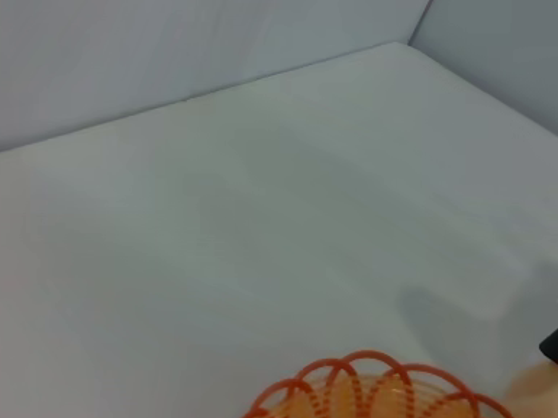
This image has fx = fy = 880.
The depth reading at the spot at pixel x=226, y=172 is 60.6 centimetres.
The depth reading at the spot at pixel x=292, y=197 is 61.2 centimetres.
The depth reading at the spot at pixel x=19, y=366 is 39.9 centimetres.
